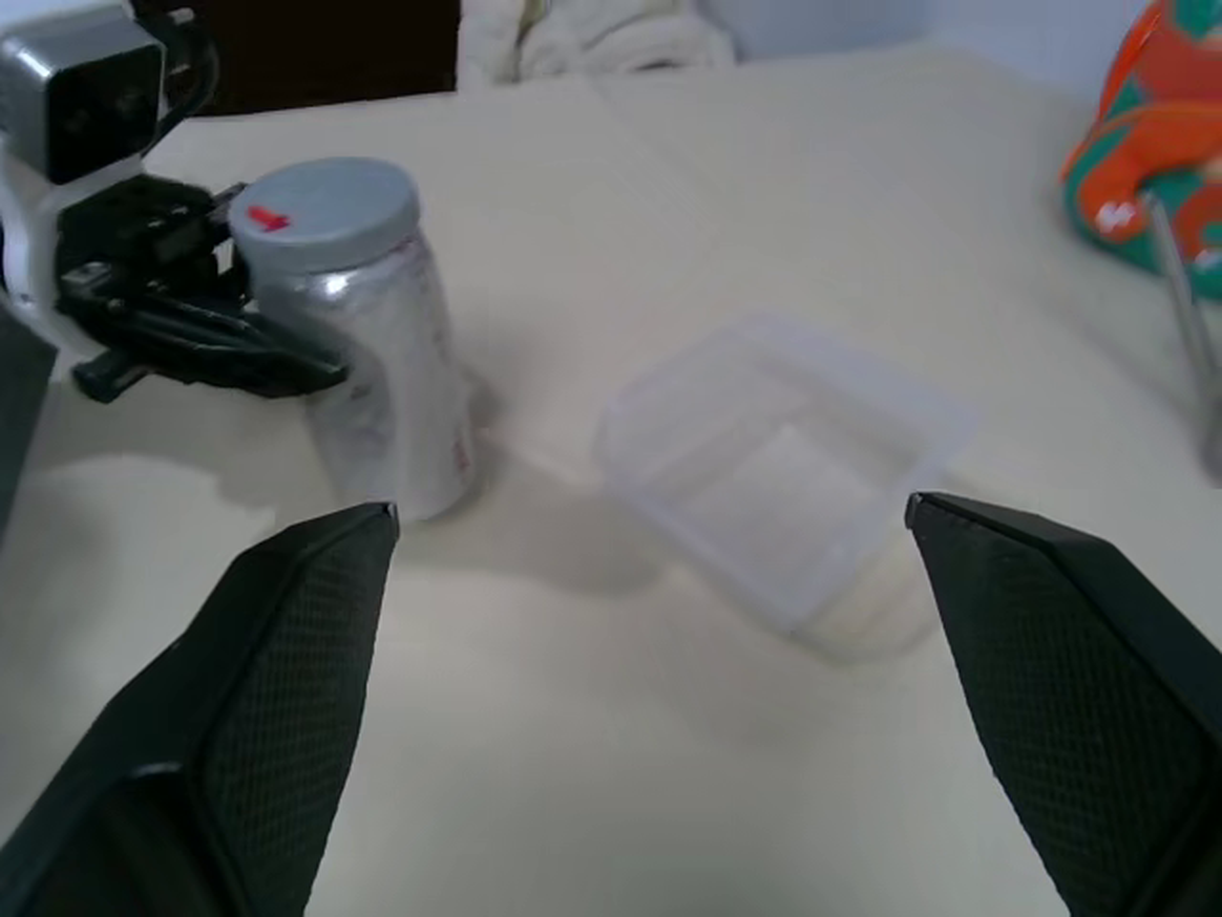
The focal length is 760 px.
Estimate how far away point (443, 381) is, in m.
0.257
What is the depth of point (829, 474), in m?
0.312
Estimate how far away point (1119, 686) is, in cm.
6.3
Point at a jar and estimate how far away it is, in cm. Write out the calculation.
Position in the image: (380, 362)
Endpoints: (308, 164), (423, 518)
Size in the image = sqrt((423 - 308)^2 + (518 - 164)^2) = 372 px
True size ≈ 12.5 cm
Depth = focal length * true size / size in the image = 760 * 12.5 / 372 = 25.5 cm
